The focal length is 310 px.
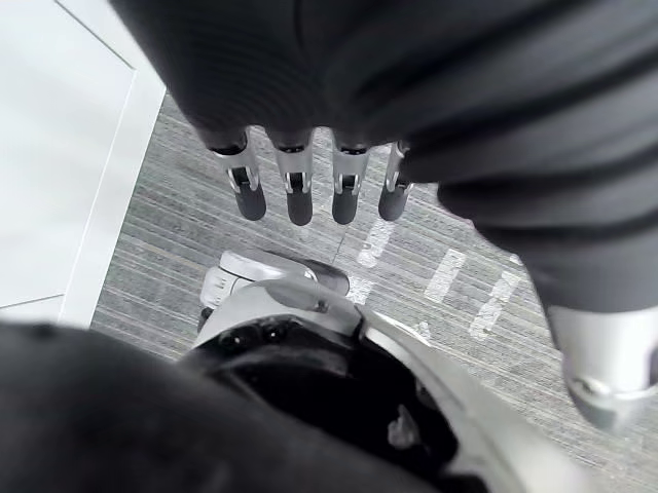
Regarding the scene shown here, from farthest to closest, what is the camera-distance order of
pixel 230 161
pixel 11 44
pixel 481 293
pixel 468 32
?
pixel 481 293
pixel 11 44
pixel 230 161
pixel 468 32

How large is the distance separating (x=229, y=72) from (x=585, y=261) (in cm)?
8.1

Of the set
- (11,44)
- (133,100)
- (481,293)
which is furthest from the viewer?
(481,293)

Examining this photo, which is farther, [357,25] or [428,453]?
[428,453]

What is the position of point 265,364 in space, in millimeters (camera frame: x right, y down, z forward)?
(-26, 40, 112)

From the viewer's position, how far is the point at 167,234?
663 millimetres

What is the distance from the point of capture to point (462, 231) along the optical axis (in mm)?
637

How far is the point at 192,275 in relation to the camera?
0.67 m

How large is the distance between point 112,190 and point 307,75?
2.198ft

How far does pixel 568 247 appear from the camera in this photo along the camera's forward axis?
6.0 cm

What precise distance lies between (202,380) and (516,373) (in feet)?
2.51

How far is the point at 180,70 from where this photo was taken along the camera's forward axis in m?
0.07

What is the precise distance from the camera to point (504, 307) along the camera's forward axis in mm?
656

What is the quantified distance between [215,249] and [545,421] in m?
0.82

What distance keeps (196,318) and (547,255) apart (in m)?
0.73

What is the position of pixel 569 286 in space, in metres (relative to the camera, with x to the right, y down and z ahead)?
(0.051, 0.007, 0.068)

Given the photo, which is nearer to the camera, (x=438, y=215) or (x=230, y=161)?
(x=230, y=161)

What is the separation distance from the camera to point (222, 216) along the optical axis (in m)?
0.65

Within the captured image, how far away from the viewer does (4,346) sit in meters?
0.07

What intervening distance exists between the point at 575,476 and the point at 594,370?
0.03 meters

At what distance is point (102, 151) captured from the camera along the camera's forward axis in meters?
0.52

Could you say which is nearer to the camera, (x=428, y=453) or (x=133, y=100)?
(x=428, y=453)

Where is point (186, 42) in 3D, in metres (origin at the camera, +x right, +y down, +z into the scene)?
(-0.029, -0.041, 0.061)
